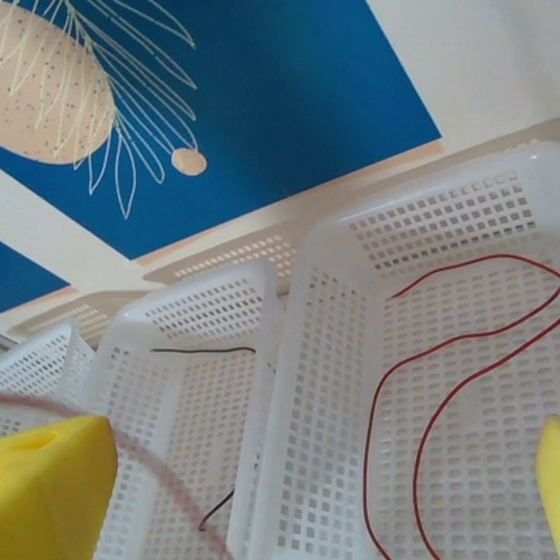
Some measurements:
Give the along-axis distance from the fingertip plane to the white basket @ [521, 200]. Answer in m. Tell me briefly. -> Something like 0.357 m.
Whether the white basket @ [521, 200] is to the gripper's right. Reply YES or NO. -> YES
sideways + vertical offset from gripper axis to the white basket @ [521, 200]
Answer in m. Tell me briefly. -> Go 0.172 m right and 0.084 m down.
